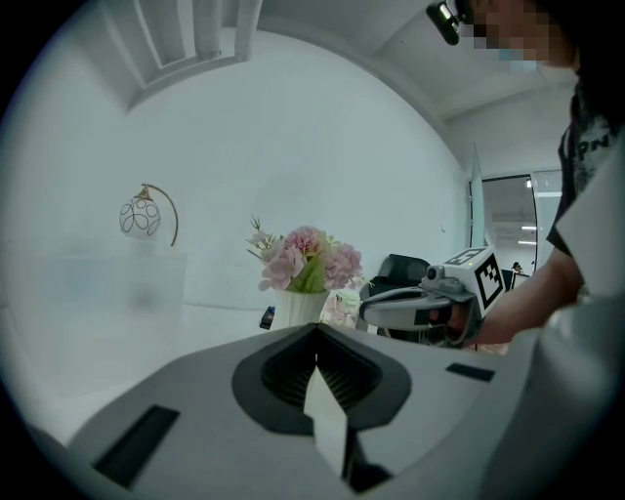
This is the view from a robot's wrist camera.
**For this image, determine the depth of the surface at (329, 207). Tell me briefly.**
Approximately 637 millimeters.

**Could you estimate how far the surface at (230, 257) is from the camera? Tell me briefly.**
I'd say 506 millimeters.

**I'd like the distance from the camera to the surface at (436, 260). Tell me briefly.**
That's 1042 millimeters.

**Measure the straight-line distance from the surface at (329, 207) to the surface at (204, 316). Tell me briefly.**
Close to 654 millimeters.

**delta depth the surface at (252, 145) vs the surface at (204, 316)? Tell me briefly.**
75 millimeters.

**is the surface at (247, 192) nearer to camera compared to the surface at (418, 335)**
no

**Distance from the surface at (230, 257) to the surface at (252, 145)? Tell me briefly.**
I'd say 455 millimeters.

